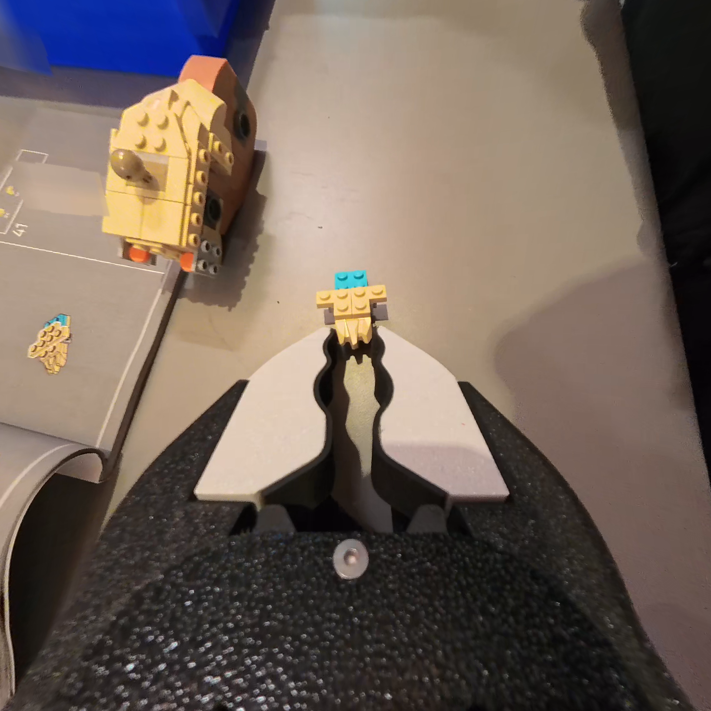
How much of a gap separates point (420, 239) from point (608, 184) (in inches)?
4.30

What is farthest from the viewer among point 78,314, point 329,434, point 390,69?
point 390,69

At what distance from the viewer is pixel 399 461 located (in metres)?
0.069

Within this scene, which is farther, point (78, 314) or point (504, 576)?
point (78, 314)

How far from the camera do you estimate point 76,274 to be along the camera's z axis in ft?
0.522

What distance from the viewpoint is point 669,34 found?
0.158 m

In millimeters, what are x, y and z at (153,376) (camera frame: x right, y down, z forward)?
(-101, 11, 150)

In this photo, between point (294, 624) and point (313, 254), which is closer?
point (294, 624)

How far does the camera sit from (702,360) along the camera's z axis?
13.7 cm

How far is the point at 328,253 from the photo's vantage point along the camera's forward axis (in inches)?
6.36

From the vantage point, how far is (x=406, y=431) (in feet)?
0.253

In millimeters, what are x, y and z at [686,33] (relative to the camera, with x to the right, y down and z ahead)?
(165, -160, 148)

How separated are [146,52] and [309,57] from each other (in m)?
0.097

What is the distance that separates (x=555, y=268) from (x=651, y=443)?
9.2 cm

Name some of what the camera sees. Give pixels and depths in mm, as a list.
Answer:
- open grey instruction booklet (77, 346): 149 mm
- grey table (461, 154): 173 mm

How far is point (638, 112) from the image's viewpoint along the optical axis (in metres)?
0.175

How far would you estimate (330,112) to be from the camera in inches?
7.19
